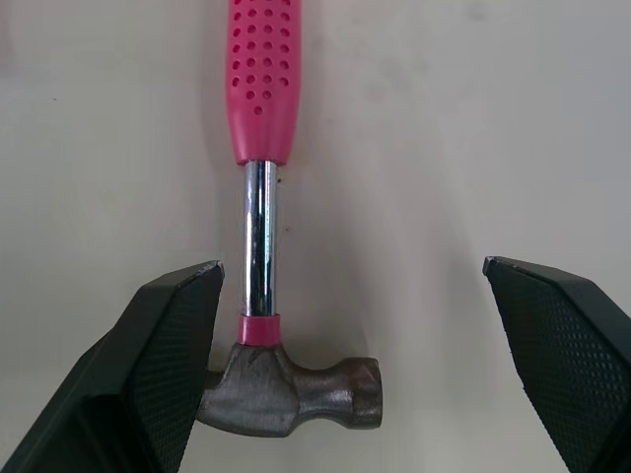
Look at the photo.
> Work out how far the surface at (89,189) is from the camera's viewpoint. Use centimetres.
11.3 cm
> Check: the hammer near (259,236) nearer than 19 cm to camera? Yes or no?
Yes
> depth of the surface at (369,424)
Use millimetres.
101 mm
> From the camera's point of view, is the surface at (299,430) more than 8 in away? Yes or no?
No
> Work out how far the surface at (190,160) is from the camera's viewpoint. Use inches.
4.5 in
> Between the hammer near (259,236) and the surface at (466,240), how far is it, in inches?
2.4 in
